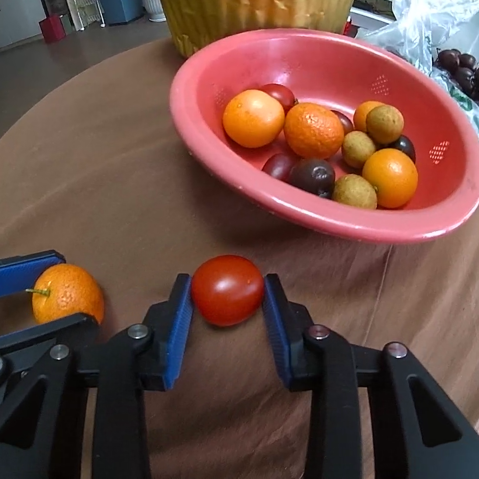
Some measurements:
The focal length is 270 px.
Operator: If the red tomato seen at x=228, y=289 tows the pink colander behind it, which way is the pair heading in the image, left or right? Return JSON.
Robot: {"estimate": "left"}
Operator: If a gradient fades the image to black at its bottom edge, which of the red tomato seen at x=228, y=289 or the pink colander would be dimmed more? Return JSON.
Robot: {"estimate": "the red tomato"}
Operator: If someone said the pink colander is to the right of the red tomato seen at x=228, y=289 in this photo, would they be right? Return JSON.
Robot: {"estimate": "yes"}
